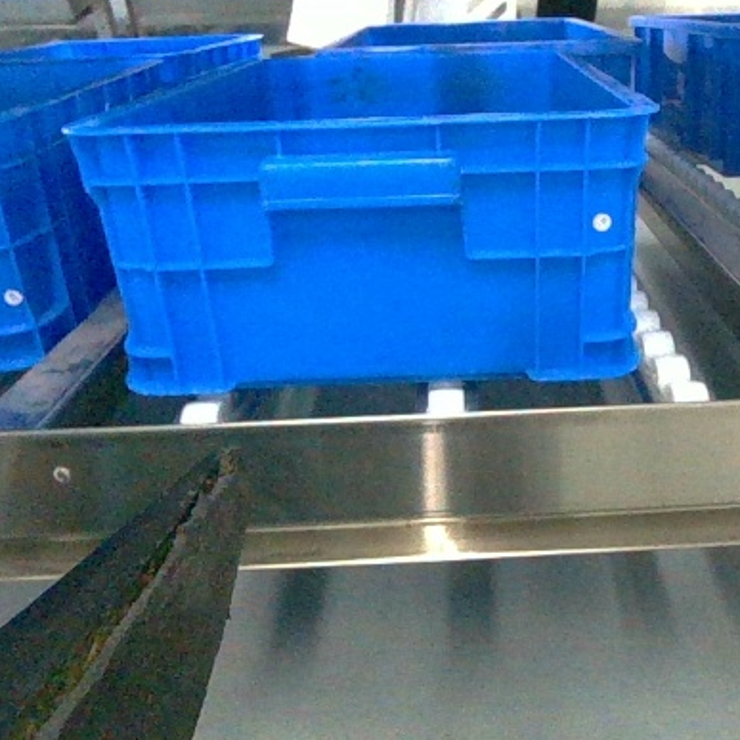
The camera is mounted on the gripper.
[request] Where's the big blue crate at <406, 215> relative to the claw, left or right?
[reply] The big blue crate at <406, 215>? left.
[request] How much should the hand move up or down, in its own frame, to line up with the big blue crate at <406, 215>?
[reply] Move the gripper 10.4 centimeters down.
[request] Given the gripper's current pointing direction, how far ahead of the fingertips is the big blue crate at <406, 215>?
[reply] 31.2 centimeters or so.
